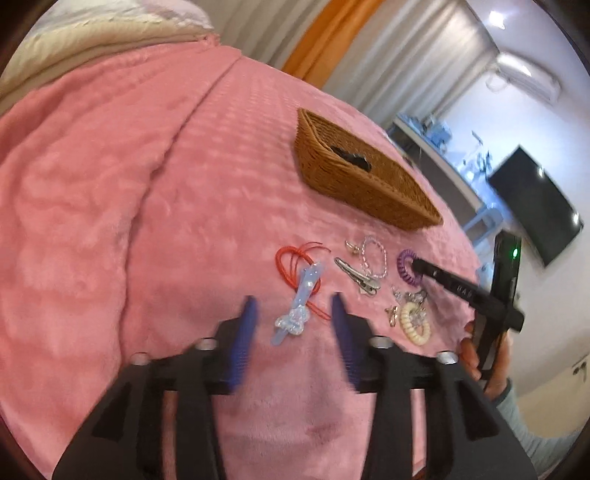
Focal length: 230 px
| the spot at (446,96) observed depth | 173 cm |
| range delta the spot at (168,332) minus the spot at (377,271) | -14 cm |
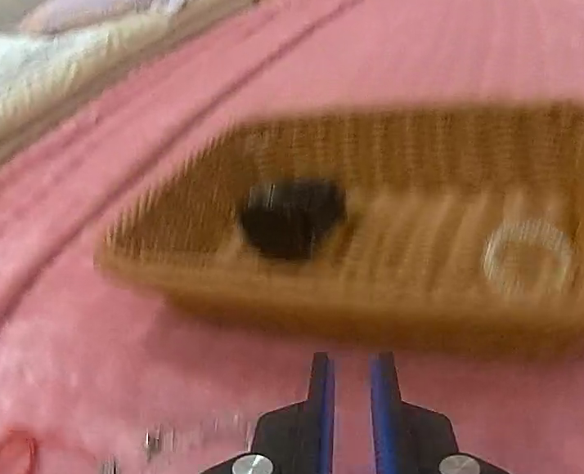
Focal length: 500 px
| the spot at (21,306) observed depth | 38 cm |
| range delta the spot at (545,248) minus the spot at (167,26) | -61 cm |
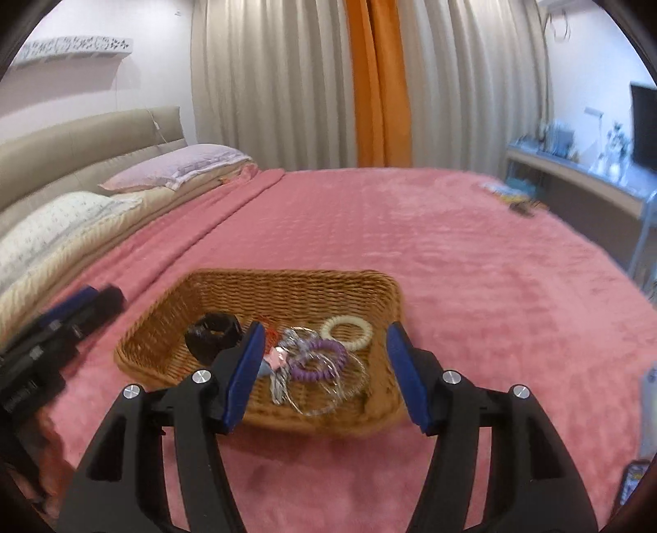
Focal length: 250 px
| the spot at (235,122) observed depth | 176 cm |
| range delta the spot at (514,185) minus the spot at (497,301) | 111 cm |
